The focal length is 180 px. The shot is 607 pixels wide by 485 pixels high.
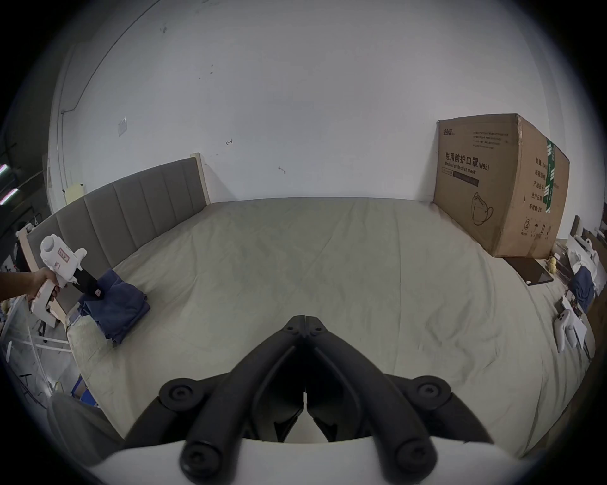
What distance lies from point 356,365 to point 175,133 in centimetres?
158.3

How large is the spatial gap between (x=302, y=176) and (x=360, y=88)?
619 millimetres

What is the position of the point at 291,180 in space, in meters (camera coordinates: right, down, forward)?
(-0.071, -0.373, 1.031)

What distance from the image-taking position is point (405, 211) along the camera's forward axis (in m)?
0.74

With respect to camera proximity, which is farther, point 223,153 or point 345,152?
point 223,153

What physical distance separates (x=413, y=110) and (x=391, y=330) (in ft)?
3.48

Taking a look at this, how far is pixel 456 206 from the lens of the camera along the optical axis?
63.9 centimetres

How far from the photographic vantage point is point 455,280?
33.3 cm

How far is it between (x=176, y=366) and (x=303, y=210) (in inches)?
29.10

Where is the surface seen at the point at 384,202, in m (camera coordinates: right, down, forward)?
(0.424, -0.213, 0.867)

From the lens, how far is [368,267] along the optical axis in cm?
42.0

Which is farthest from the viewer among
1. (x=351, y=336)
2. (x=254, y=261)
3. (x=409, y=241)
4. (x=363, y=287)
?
(x=409, y=241)

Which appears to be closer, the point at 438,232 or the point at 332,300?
the point at 332,300

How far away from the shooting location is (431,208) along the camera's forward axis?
0.78 m

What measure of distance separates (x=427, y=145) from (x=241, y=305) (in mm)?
1149

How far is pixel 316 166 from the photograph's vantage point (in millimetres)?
963

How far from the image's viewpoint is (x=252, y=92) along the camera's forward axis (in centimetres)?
78.3

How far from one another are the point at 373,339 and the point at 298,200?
848 mm

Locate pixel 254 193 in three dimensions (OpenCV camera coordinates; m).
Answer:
(-0.319, -0.320, 1.114)

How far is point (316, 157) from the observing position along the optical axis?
936mm

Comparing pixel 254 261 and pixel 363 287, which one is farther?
pixel 254 261

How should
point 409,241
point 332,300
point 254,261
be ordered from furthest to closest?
point 409,241
point 254,261
point 332,300

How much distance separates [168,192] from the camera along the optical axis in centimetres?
80.0
